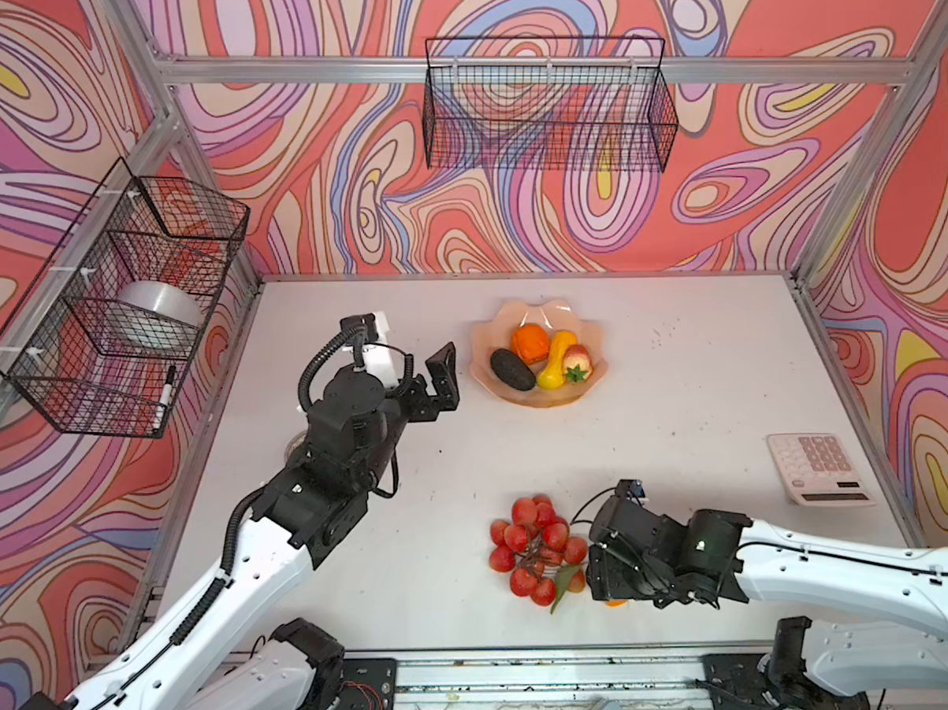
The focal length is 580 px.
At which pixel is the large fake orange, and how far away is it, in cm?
(531, 341), 105.1 cm
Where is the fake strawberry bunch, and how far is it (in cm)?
(541, 556), 82.8 cm
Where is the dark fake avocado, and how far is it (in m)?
(516, 371), 1.030 m
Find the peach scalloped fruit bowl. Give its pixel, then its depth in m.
(487, 336), 1.094 m
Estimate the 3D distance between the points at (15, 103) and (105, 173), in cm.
12.1
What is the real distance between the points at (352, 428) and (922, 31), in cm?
102.9
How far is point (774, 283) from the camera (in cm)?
125.0
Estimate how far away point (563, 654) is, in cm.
78.1
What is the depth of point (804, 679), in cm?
62.8
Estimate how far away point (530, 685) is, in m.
0.76
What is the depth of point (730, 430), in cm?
100.6
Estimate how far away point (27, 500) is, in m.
0.68
